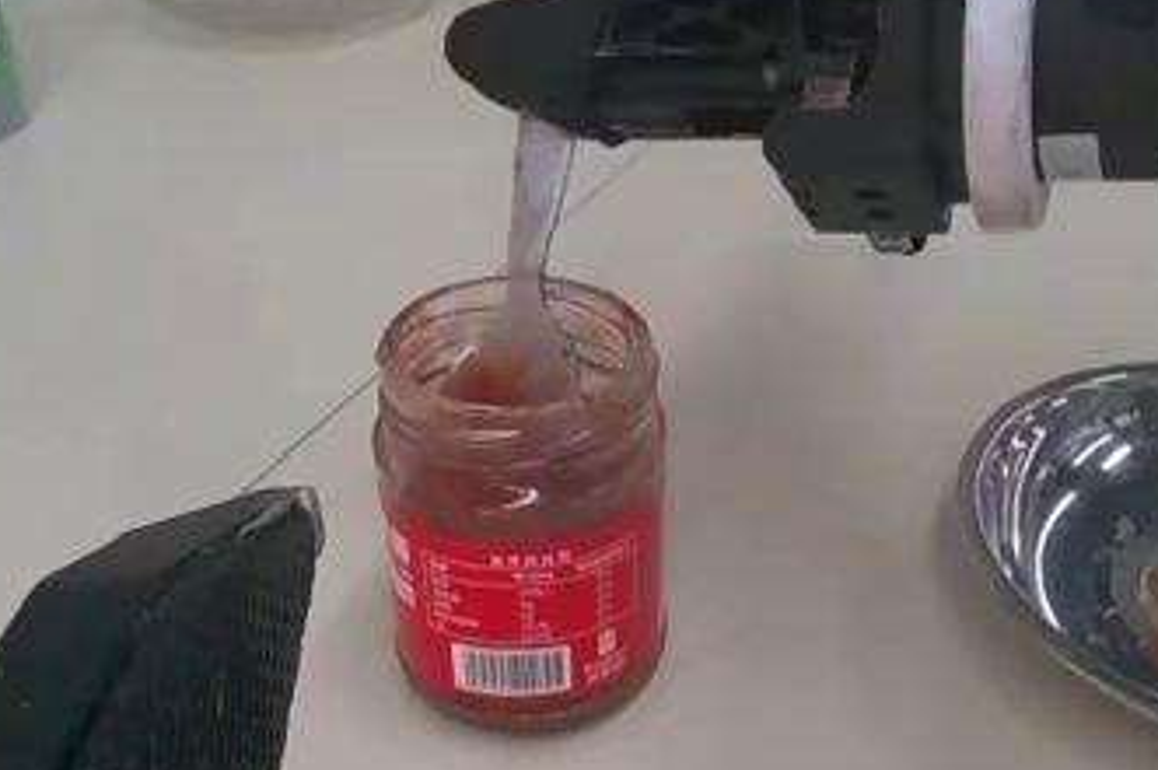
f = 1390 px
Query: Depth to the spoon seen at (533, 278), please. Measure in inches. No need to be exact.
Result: 11 in
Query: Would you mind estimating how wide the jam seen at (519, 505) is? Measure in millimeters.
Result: 54 mm
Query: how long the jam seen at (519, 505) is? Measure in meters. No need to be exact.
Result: 0.09 m
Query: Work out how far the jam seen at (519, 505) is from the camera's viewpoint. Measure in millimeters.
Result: 246 mm
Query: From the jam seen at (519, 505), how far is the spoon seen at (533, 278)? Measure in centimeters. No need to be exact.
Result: 5 cm
